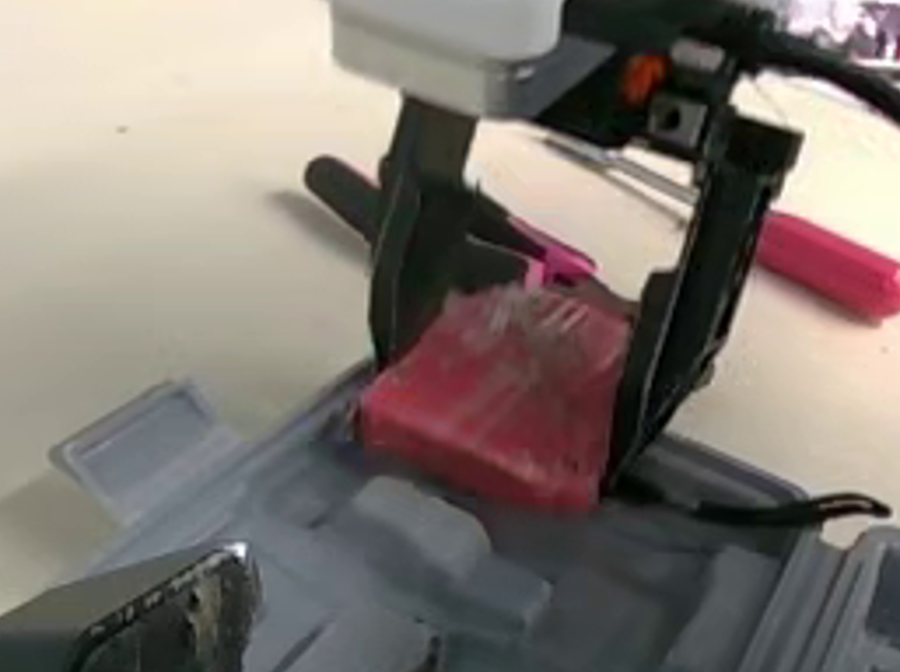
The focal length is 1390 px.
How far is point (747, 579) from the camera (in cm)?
30.2
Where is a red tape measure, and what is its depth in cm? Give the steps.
Location: (495, 386)
Endpoints: (417, 341), (611, 421)
Size in pixels = sqrt((611 - 417)**2 + (421 - 341)**2) = 210 px
Real size ~ 4.9 cm
Depth = focal length * real size / size in pixels = 1390 * 4.9 / 210 = 32.4 cm
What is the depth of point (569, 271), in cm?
43.0
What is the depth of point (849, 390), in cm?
43.9
